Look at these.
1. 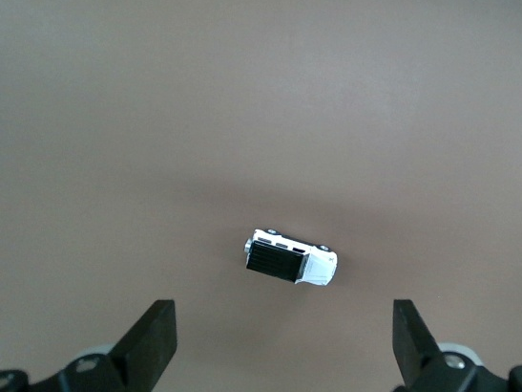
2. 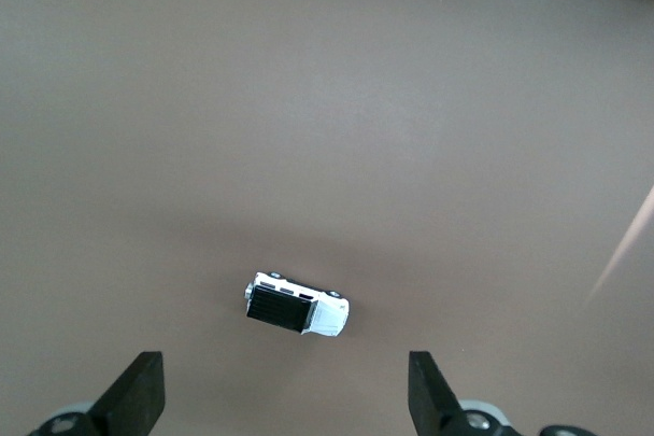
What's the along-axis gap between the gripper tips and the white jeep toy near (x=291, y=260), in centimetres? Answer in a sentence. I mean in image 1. The along-axis distance from the fingertips to the white jeep toy near (x=291, y=260) works out to 33 centimetres.
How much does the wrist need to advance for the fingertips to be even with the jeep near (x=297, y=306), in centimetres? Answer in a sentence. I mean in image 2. The remaining forward travel before the fingers are even with the jeep near (x=297, y=306) is 33 centimetres.
